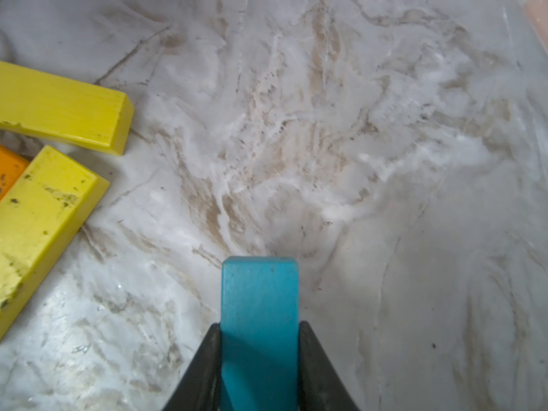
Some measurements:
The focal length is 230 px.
distance camera the blue block at pixel x=258, y=291
(Unit: m)
In camera coordinates, the blue block at pixel x=258, y=291 has a depth of 0.084 m.
Work out which of the surface at x=177, y=47 and the surface at x=468, y=286 is closer to the camera.
Out of the surface at x=177, y=47 and the surface at x=468, y=286, closest to the camera is the surface at x=177, y=47.
depth of the surface at x=70, y=54
(Unit: m)
Along the camera's viewing axis, the surface at x=70, y=54 is 0.128 m out.
What's the z-distance of the surface at x=134, y=288 from the camera, in m?
The range from the camera to the surface at x=134, y=288 is 0.118 m.
Is the surface at x=418, y=234 at less than 0.32 m from the camera?
yep
What distance is the surface at x=164, y=310 from the camera at, in m?
Along the camera's viewing axis, the surface at x=164, y=310 is 0.120 m out.
How far away from the viewer does the surface at x=39, y=284 sit, in m?
From the lens, the surface at x=39, y=284 is about 0.108 m away.
Please compute the straight-line distance between the blue block at pixel x=258, y=291 and the surface at x=134, y=288. (Unit: m)
A straight line from the blue block at pixel x=258, y=291 to the surface at x=134, y=288 would be 0.077 m long.
